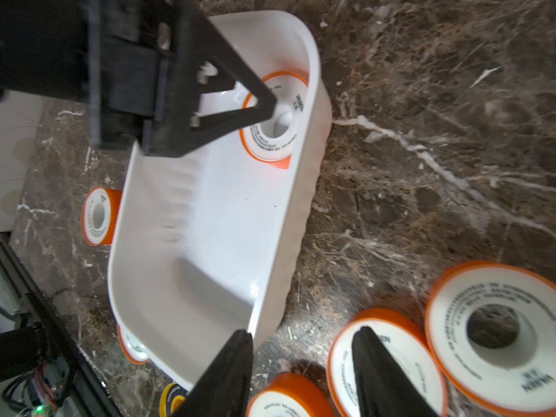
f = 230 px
Query: To have a horizontal scan of the image reach the boxed spool at 269,148 only after the orange-rimmed spool at 421,371, should it begin at the right or left edge?
Result: right
Query: If the camera photo were rotated 180 degrees, which side of the orange-rimmed spool at 421,371 would the boxed spool at 269,148 appear on: right or left?
Result: right
